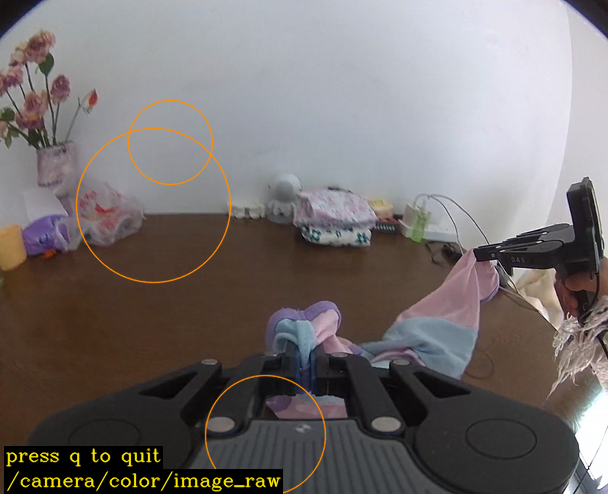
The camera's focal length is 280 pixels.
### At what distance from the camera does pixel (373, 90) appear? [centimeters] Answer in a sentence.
Its depth is about 65.9 cm.

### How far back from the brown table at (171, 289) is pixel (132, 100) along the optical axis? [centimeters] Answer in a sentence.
Pixel (132, 100) is farther by 12.1 cm.

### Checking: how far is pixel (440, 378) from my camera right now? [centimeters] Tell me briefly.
Looks like 8.1 cm.

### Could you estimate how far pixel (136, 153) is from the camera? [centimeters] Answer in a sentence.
That's 63.1 cm.

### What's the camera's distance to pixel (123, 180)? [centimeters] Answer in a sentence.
Its depth is about 65.6 cm.

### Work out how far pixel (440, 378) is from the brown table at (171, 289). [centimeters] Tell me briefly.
43.6 cm

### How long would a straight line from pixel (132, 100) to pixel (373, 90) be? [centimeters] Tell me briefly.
Best guess: 66.9 cm.

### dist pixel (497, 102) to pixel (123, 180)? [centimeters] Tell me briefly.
Estimated: 126.4 cm.

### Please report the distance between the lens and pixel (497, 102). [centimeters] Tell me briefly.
About 69.9 cm from the camera.

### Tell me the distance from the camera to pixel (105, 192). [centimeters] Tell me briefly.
Approximately 61.5 cm.

